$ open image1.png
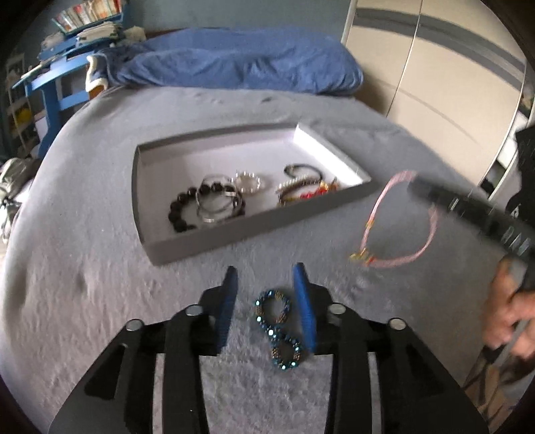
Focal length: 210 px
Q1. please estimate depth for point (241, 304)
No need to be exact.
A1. 0.16 meters

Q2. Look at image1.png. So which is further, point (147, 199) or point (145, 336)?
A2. point (147, 199)

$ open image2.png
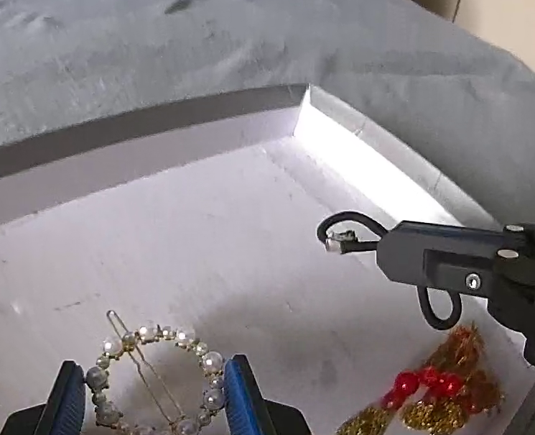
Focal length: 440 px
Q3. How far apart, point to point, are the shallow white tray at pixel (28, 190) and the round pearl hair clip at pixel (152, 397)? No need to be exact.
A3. 0.10 meters

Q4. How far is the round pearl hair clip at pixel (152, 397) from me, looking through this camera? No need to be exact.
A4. 0.13 meters

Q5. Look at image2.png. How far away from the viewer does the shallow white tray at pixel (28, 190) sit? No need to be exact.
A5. 0.17 meters

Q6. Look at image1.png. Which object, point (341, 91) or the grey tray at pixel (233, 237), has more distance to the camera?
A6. point (341, 91)

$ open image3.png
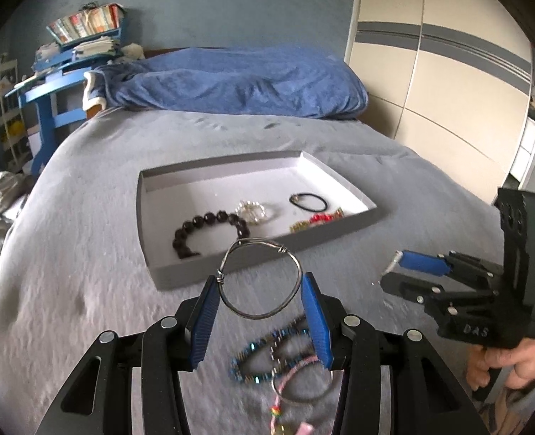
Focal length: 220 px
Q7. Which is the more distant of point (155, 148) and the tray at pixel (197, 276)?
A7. point (155, 148)

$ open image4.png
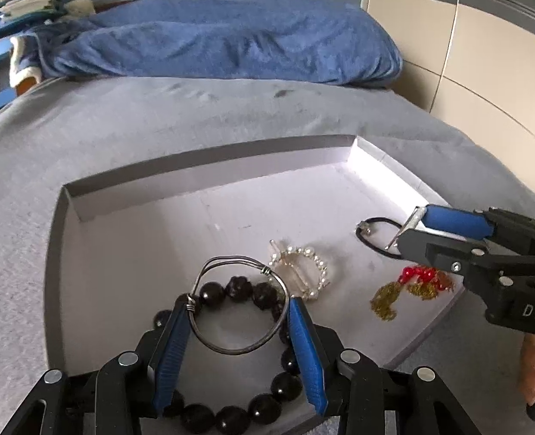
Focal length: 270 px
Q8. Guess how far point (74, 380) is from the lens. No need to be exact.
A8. 0.06 meters

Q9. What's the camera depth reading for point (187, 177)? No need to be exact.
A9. 0.20 meters

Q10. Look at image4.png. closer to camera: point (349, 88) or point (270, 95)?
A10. point (270, 95)

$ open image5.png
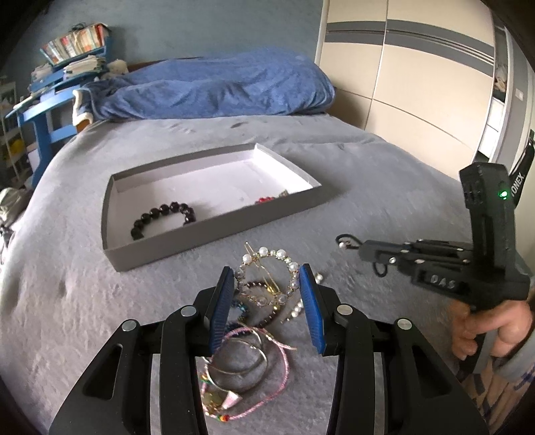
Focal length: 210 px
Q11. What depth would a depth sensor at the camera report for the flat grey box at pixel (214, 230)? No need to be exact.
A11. 0.22 meters

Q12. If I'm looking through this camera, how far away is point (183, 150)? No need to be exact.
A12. 0.45 meters

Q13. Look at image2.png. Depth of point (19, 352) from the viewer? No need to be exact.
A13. 0.13 meters

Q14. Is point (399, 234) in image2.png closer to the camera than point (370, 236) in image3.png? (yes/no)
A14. yes

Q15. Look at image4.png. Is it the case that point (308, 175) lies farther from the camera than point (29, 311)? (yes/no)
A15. yes

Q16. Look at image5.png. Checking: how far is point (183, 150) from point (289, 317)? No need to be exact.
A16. 0.45 meters

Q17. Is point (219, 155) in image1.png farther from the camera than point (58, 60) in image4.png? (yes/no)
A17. no

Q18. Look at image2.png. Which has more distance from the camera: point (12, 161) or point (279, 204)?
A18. point (279, 204)

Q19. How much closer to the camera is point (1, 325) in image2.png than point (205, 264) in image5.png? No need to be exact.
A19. 0.08 meters

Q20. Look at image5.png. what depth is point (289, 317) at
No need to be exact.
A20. 0.17 meters

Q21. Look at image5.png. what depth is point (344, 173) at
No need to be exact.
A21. 0.43 meters

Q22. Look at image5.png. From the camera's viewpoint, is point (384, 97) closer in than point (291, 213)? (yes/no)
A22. no

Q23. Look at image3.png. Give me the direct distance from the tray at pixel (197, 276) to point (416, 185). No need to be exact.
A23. 0.56 meters

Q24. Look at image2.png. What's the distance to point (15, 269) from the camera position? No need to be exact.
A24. 0.15 meters

